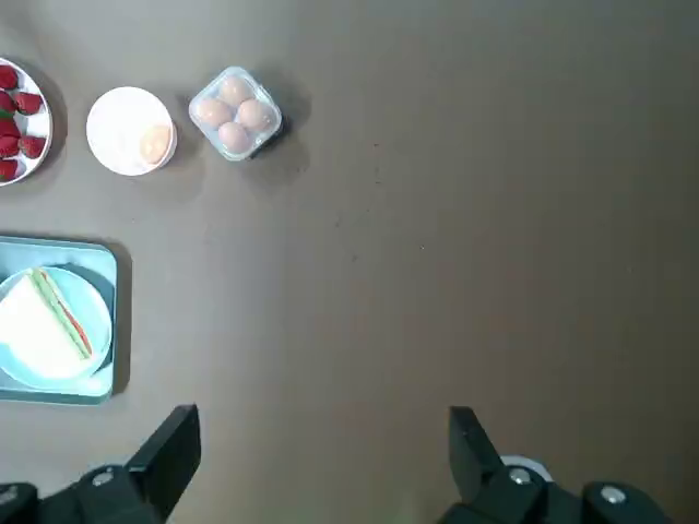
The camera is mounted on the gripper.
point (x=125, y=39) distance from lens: 60.6 centimeters
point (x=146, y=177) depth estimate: 62.5 centimeters
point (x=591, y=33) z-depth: 60.9 centimeters
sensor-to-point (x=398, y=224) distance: 63.4 centimeters
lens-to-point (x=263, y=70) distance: 61.1 centimeters
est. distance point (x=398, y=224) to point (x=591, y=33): 39.3 centimeters
